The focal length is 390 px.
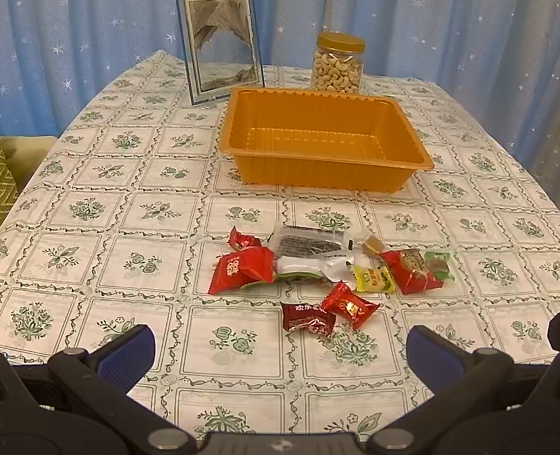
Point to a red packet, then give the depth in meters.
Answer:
(240, 272), 0.345 meters

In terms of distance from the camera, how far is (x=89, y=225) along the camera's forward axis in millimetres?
416

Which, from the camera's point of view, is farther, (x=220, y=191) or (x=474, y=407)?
(x=220, y=191)

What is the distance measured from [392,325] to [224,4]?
623mm

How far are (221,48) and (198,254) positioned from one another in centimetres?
45.0

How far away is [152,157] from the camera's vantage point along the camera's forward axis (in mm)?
540

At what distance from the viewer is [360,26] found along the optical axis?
92.5 centimetres

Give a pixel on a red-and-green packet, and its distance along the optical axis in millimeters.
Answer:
(418, 267), 361 millimeters

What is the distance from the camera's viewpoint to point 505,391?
0.255 feet

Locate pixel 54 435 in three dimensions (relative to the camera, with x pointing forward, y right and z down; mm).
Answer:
(53, -41, 37)

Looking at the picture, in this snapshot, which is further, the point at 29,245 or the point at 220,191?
the point at 220,191

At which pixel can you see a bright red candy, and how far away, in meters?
[349, 304], 0.337 meters

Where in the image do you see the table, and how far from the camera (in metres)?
[137, 218], 0.432 metres

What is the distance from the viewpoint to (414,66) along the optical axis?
37.22 inches

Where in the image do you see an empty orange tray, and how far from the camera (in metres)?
[323,143], 0.595 metres

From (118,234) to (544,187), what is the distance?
4.957 ft

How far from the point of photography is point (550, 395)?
0.205ft

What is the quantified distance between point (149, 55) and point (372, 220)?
0.80m

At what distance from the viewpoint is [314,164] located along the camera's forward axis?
18.25 inches

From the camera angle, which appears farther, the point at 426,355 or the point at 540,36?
the point at 540,36

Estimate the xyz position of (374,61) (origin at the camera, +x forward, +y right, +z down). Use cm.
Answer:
(97.2, 25.9, -45.8)

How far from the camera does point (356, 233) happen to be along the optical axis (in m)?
0.44

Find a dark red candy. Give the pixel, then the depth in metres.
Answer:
(307, 317), 0.326 metres
